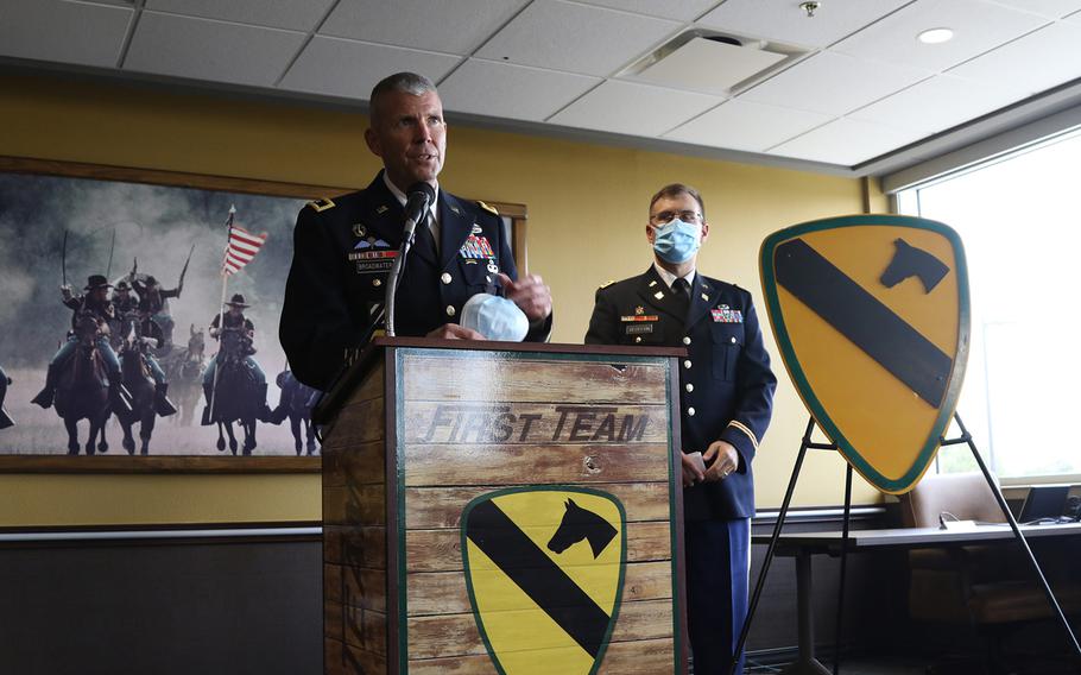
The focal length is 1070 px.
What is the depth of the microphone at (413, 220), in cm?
171.3
